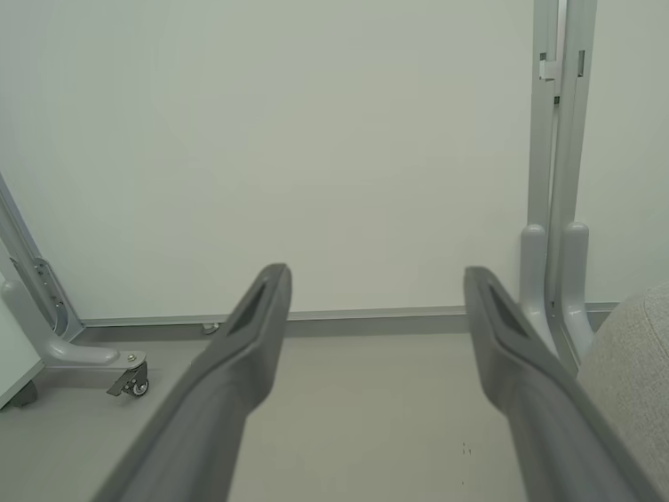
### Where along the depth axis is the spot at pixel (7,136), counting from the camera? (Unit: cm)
80.2

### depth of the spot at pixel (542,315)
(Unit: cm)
72.4

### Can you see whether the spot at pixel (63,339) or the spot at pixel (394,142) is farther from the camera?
spot at pixel (63,339)

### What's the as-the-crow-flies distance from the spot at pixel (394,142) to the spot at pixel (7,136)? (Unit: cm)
69.6

